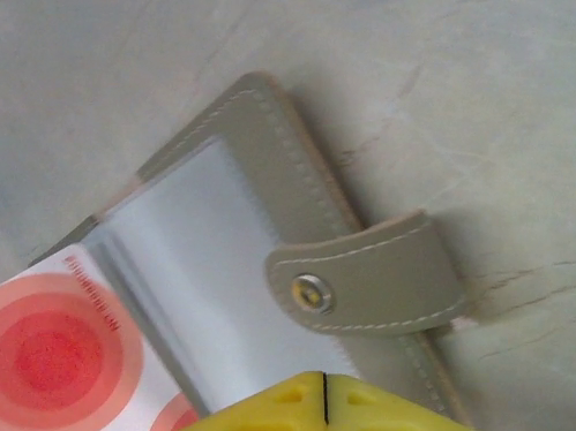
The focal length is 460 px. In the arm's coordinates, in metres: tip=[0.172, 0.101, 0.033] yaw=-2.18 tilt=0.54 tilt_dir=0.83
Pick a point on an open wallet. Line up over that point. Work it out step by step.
Open wallet: pixel (218, 249)
Going straight down, the gripper lands at: (367, 345)
Offset right in the picture ~ -0.049 m
Offset up in the picture ~ 0.013 m
Picture right, in the arm's axes = (cos(yaw), sin(yaw)) = (cos(-2.18), sin(-2.18)) = (-0.572, -0.820)
Picture up, in the arm's axes = (-sin(yaw), cos(yaw)) = (0.820, -0.572)
Move = offset right * picture right + offset up * picture up = -0.049 * (-0.572, -0.820) + 0.013 * (0.820, -0.572) = (0.039, 0.033) m
Target = tip + move = (0.172, 0.101) + (0.039, 0.033) = (0.211, 0.134) m
Distance to move = sqrt(0.039**2 + 0.033**2) = 0.051 m
Lined up before the move (within 0.02 m)? 0.051 >= 0.02, so no
